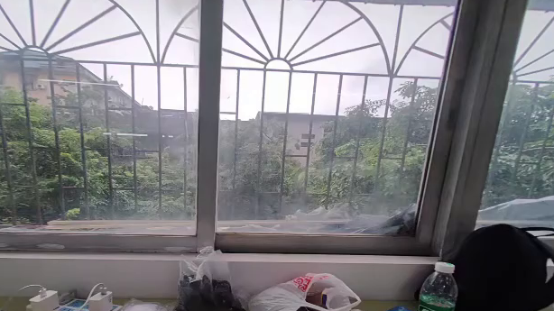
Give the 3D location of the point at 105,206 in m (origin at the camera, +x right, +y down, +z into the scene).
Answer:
(-3.146, 1.181, 4.727)

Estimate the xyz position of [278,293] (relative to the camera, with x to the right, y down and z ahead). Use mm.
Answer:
(8, 431, 600)

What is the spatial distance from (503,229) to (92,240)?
3.604ft

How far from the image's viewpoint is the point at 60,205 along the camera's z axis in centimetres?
512.7

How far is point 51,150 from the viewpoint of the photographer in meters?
5.081

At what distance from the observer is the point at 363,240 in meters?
0.883

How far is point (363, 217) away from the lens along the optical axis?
0.972 meters

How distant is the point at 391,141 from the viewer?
117.56 inches

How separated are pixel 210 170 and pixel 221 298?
1.378ft

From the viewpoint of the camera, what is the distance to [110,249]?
0.705 m

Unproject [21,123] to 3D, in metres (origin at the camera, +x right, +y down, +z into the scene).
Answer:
(-4.894, -0.828, 5.215)

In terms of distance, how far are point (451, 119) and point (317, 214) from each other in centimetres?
57.6

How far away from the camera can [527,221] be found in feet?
3.721

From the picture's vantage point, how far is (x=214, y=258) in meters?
0.602

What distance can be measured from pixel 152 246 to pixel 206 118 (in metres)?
0.487

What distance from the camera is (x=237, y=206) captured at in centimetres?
562.0
